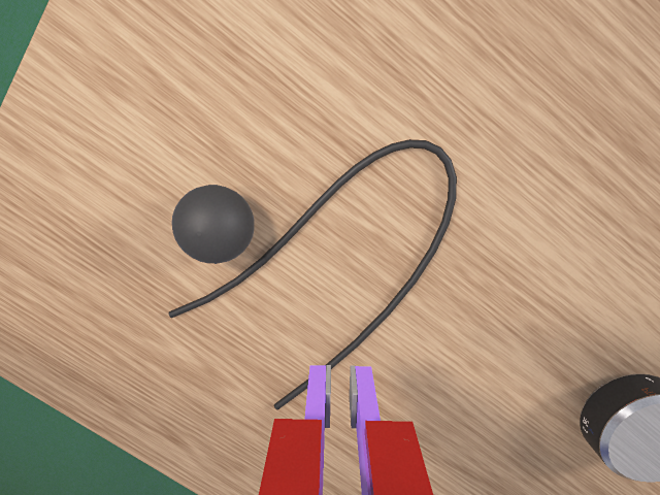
Along the tool axis, the can sits beyond the tool tip by 7.8 centimeters.
The lateral correction needed for the ball is to the left.
The spot at x=524, y=318 lies roughly 19.6 centimeters from the fingertips.
The off-center distance of the can from the gripper centerline is 22.7 centimeters to the right.
